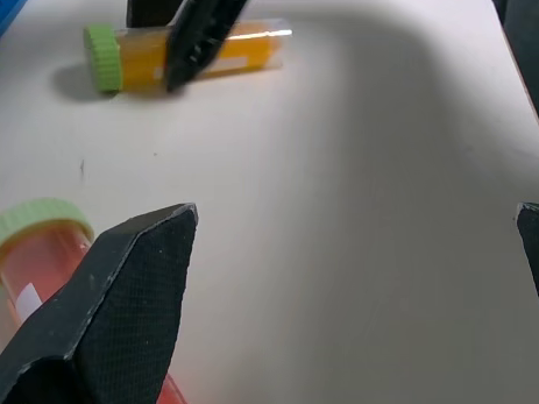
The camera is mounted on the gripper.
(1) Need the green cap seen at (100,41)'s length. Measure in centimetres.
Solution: 3.4 centimetres
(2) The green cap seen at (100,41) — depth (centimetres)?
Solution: 22.8 centimetres
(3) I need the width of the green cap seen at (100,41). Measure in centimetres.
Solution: 1.5 centimetres
